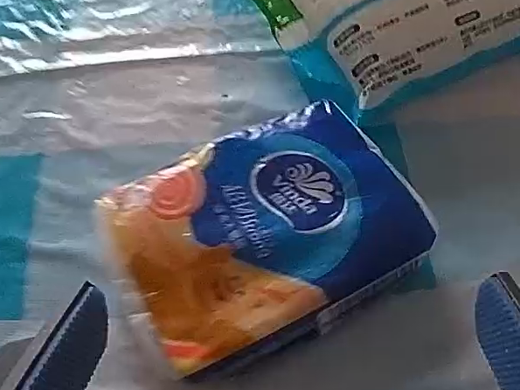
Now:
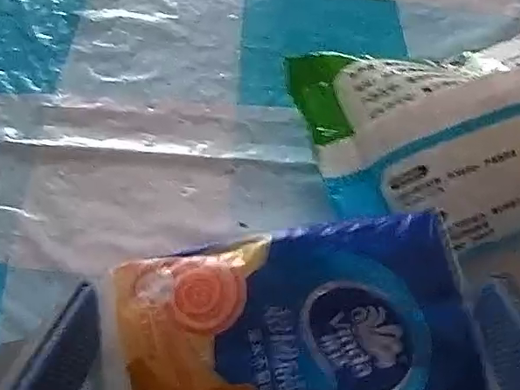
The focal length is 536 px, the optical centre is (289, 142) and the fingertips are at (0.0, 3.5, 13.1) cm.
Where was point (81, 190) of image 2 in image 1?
[98, 91]
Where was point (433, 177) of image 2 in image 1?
[365, 30]
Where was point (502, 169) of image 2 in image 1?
[419, 19]
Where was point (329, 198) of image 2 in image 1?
[291, 64]
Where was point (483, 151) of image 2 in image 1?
[402, 7]
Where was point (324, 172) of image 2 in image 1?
[285, 48]
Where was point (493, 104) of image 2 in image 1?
out of view
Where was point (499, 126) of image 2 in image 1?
out of view
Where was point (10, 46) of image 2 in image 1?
[26, 7]
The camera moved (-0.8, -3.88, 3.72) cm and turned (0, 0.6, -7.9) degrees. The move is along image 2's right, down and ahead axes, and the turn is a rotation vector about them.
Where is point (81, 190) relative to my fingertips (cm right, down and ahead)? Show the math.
In image 1: (98, 91)
Lens distortion: significant, but it mostly cancels in the depth
With the camera's turn undone = (98, 91) rotated by (0, -0.6, 7.9) degrees = (101, 65)
Parallax in y = 65 - 190 = -125 px
Pixels from centre = 65 - 142 = -77 px
Depth = (focal length * move down - pixels from centre * move ahead) / parallax = (536 * (-3.88) - (-77) * 3.72) / (-125) = (-2079.68 - (-286.44)) / (-125) = -1793.24 / (-125) = 14.3 cm
Right of the camera: about -5.9 cm
Down from the camera: about 1.3 cm
From the fingertips = (right, down, depth) - fingertips = (-5.9, 1.3, 14.3) - (0.0, 3.5, 13.1) = (-5.9, -2.2, 1.2) cm
Would closing now pinch that exact spot? no
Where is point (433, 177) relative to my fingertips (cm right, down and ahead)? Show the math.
In image 1: (365, 30)
Lens distortion: small
With the camera's turn undone = (365, 30) rotated by (0, -0.6, 7.9) degrees = (374, 41)
Parallax in y = 41 - 177 = -136 px
Pixels from centre = 41 - 142 = -101 px
Depth = (focal length * move down - pixels from centre * move ahead) / parallax = (536 * (-3.88) - (-101) * 3.72) / (-136) = (-2079.68 - (-375.72)) / (-136) = -1703.96 / (-136) = 12.5 cm
Right of the camera = (x - centre x) * depth / focal length = (433 - 289) * 12.5 / 536 = 3.4 cm
Down from the camera = (y - centre y) * depth / focal length = (177 - 142) * 12.5 / 536 = 0.8 cm
From the fingertips = (right, down, depth) - fingertips = (3.4, 0.8, 12.5) - (0.0, 3.5, 13.1) = (3.4, -2.7, -0.6) cm
Would closing now pinch that exact spot? no
